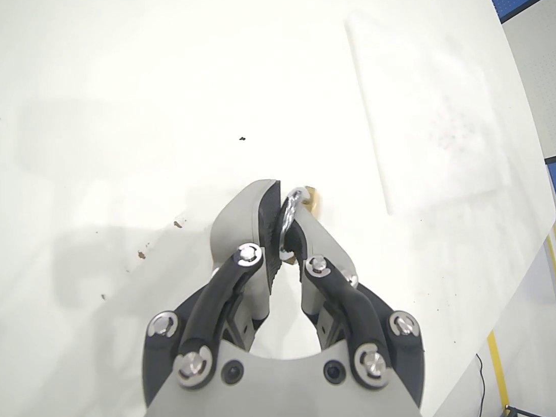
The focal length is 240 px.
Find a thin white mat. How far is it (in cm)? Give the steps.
Pixel: (421, 113)
Edges: (413, 38), (450, 201)
Span in the image = √((450 − 413)² + (201 − 38)²) = 167 px
True span ≈ 20.5 cm
Depth = focal length × true span ÷ span in the image = 240 × 20.5 ÷ 167 = 29.5 cm
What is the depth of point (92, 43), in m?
0.125
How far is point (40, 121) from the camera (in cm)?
11.1
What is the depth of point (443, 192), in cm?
27.6
